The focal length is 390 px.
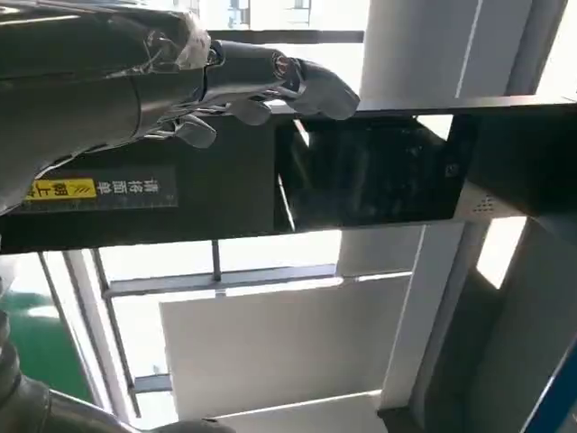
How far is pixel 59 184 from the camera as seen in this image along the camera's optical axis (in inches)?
15.02

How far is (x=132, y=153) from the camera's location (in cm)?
38.2

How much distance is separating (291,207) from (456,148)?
198 mm

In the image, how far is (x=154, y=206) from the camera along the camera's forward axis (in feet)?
1.35

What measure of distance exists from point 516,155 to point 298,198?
26.1 centimetres

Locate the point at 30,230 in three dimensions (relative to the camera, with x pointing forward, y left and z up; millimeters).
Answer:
(397, 279, -15)

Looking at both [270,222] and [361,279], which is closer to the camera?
[270,222]

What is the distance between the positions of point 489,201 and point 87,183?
18.51 inches

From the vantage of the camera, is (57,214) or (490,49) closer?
(57,214)

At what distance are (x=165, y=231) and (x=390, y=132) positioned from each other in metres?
0.27

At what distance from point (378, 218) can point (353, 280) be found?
2.41 metres

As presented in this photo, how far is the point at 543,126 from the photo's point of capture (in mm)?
455

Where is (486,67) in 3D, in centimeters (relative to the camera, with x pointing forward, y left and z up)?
(227.5, -113.1, 85.7)

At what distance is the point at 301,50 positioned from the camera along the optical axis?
2.23 m

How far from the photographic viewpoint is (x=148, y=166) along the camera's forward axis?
0.39 m

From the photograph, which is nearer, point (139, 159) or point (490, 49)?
point (139, 159)

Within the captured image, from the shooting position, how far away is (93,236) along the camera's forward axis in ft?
1.36

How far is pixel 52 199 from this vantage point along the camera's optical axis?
0.39 meters

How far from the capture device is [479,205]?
49.2cm

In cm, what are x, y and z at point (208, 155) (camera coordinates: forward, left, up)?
(39.8, 8.4, 6.3)

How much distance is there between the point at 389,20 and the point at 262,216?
6.636ft
